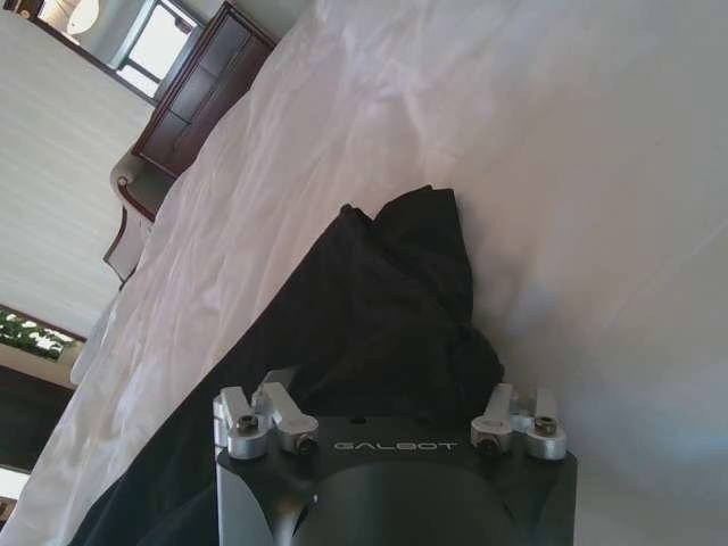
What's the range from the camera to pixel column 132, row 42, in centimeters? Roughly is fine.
301cm
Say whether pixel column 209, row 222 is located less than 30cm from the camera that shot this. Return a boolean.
false
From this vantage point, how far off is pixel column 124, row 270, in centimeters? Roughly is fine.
374cm
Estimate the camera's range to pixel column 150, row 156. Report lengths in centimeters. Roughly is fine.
301cm
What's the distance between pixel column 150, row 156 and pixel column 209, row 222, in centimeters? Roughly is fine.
268cm
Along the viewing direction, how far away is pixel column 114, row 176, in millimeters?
2791mm
